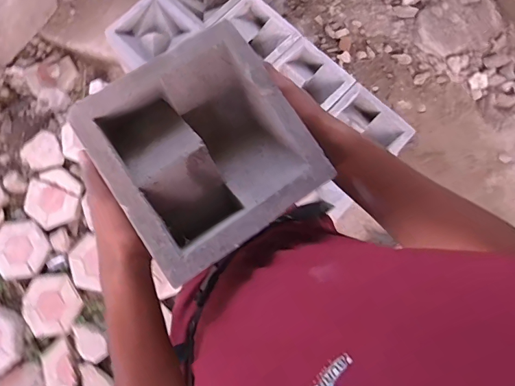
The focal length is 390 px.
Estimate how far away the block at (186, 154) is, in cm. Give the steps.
Edges: (142, 65), (256, 235)
Actual size ≈ 21.3 cm
Apparent size = √((256 − 142)² + (235 − 65)²) = 205 px
Depth = focal length × actual size ÷ apparent size = 390 × 21.3 ÷ 205 = 40.5 cm
